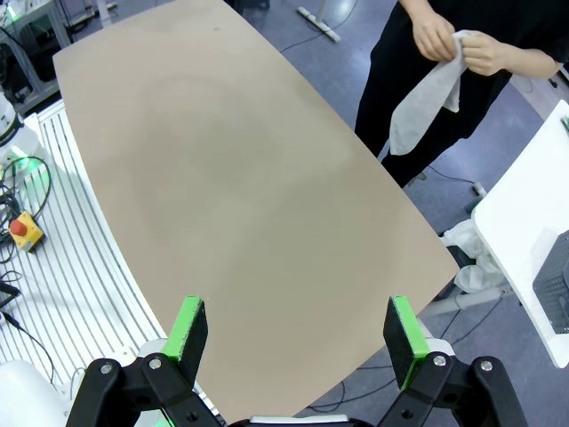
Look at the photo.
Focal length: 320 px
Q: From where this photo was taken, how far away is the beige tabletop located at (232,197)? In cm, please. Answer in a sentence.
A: That's 65.8 cm.
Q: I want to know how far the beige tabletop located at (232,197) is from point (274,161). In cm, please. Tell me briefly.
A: ~12.6 cm
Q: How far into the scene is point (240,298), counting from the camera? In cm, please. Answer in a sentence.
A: It's roughly 58.9 cm from the lens.
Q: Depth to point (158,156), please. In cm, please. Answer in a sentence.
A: It's about 66.8 cm away.
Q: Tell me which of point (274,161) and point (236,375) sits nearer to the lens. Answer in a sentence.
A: Point (236,375) is closest.
